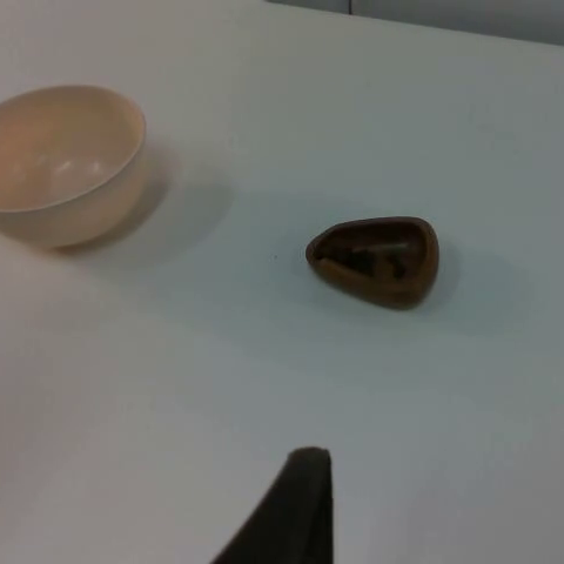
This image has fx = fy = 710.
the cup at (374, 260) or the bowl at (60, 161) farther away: bowl
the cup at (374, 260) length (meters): 0.09
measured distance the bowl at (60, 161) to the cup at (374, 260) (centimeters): 28
